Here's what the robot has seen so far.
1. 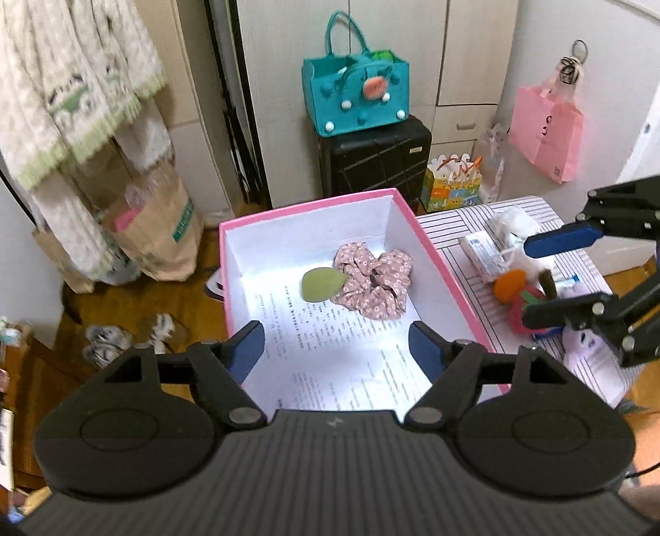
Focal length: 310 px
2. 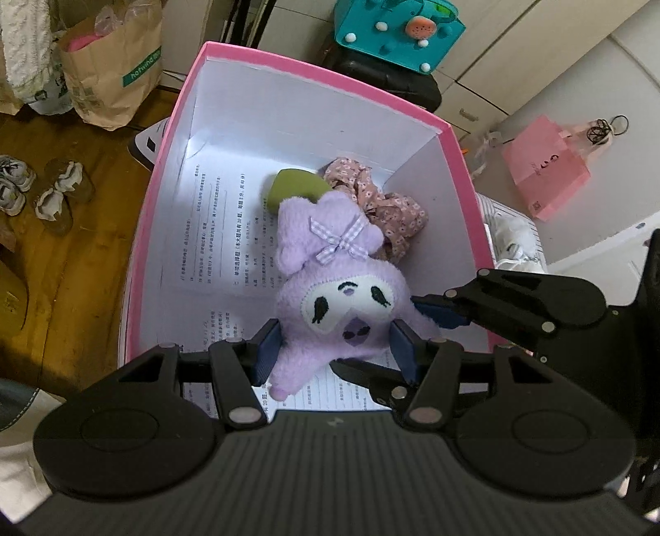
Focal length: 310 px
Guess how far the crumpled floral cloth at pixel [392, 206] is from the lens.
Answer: 24.5 centimeters.
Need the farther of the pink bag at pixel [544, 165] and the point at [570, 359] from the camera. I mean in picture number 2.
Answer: The pink bag at pixel [544, 165].
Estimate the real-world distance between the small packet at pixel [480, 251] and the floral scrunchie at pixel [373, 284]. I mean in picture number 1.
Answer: 17.1 centimeters.
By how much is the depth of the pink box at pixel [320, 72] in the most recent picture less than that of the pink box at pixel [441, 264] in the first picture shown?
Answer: 10.0 centimeters.
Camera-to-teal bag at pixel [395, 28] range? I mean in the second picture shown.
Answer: 58.1 centimeters.
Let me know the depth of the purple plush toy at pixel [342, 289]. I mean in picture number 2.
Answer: 15.6 centimeters.
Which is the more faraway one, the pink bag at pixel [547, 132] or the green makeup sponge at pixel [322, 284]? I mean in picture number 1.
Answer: The pink bag.
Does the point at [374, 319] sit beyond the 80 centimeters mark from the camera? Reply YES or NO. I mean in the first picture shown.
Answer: NO.
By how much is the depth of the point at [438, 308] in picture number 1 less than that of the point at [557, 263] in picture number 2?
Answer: 52.7 centimeters.
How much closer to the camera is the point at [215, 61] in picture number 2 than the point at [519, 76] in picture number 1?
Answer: 74.9 centimeters.
